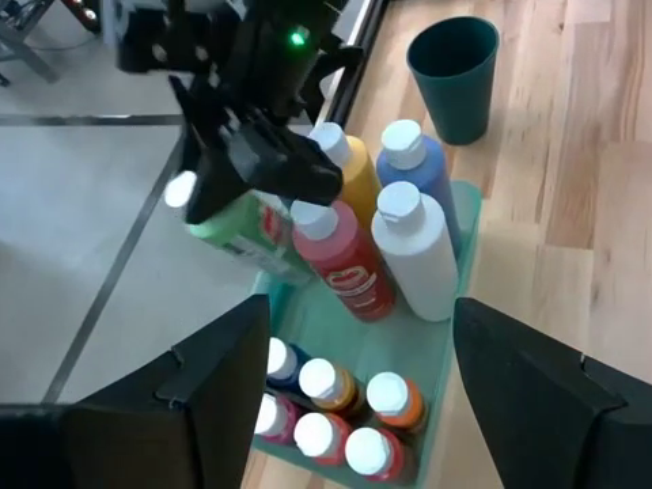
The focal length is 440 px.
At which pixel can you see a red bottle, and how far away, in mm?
(341, 258), 302 mm

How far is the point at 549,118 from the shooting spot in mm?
451

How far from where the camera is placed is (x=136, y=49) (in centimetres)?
19.6

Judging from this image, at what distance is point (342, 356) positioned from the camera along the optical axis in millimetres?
406

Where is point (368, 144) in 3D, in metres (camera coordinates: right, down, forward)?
(0.050, -0.117, 0.519)

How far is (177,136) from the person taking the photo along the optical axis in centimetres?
209.9

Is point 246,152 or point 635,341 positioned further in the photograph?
point 635,341

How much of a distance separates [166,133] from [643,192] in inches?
83.26

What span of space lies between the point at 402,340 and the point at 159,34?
30.4 centimetres

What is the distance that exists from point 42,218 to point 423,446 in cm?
241.6

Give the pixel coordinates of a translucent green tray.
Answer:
(469, 241)

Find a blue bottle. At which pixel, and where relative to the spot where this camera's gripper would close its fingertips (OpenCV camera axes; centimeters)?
[416,160], offset (5.1, -7.6, 18.8)

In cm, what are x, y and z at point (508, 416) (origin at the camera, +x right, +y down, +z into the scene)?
(3.3, 3.1, 7.9)

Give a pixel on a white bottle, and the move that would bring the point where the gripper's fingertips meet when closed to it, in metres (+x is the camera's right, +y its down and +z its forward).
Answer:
(416,251), offset (0.048, -0.015, 0.172)

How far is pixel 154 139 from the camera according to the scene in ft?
7.104

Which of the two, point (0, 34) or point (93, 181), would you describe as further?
point (0, 34)

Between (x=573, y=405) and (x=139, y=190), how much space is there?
7.088 ft

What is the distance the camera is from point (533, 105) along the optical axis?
0.467 meters

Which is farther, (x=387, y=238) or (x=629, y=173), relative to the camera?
(x=629, y=173)

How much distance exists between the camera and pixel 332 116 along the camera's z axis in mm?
548

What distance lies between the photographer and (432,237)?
0.922 feet
